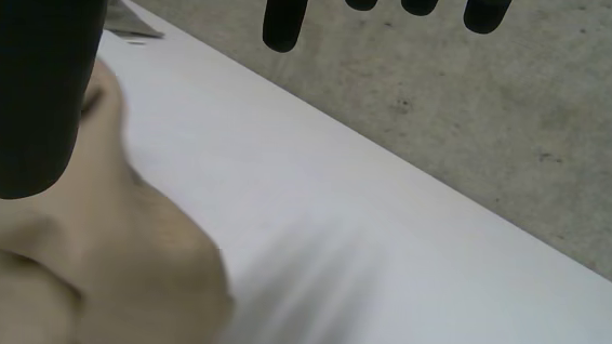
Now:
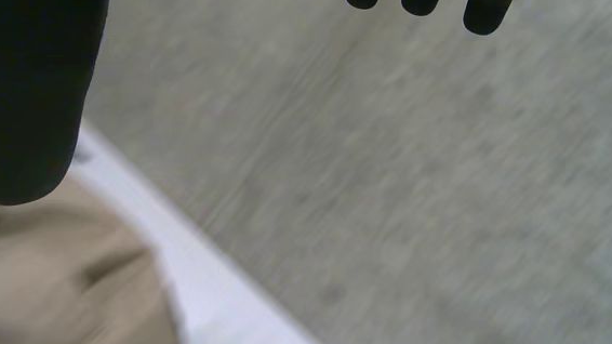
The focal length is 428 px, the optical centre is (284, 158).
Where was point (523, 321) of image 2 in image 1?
[588, 89]
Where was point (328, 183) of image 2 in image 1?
[381, 4]
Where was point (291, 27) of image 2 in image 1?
out of view
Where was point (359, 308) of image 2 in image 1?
[428, 114]
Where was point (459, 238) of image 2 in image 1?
[517, 25]
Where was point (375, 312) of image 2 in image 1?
[444, 113]
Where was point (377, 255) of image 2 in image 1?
[439, 61]
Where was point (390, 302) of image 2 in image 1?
[457, 101]
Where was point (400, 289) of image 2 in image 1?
[465, 87]
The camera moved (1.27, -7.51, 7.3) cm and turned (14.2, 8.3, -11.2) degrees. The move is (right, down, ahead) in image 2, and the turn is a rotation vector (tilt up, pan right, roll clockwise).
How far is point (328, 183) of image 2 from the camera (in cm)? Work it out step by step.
Match in image 1: (381, 4)
Lens distortion: small
Without the rotation = (381, 4) rotated by (-14.2, -8.3, 11.2) degrees = (330, 132)
Parallax in y = 132 - 183 = -51 px
Pixels from centre = 132 - 158 = -26 px
Depth = (focal length * move down - pixels from centre * move ahead) / parallax = (428 * (-7.51) - (-26) * 7.3) / (-51) = (-3214.28 - (-189.8)) / (-51) = -3024.48 / (-51) = 59.3 cm
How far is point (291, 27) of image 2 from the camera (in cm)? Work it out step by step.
Match in image 1: out of view, so can't triangulate
Depth ≈ 61.5 cm
